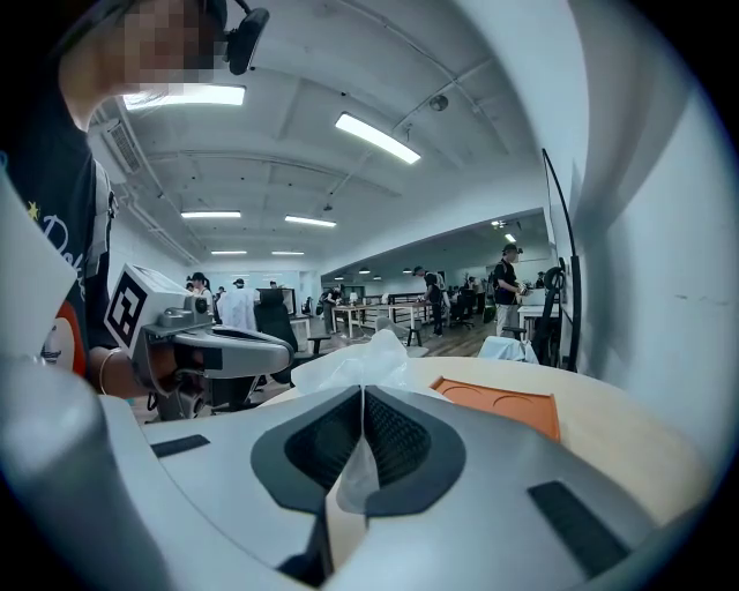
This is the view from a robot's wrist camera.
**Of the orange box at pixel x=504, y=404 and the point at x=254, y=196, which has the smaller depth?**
the orange box at pixel x=504, y=404

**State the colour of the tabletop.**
The tabletop is a light wood or beige colour.

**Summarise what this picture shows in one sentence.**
A fisheye view over a gripper's closed jaws shows a table with crumpled translucent plastic and an orange tray, a person standing close by on the left, and a large workspace with people and desks behind.

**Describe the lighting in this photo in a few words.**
Bright, cool overhead indoor lighting.

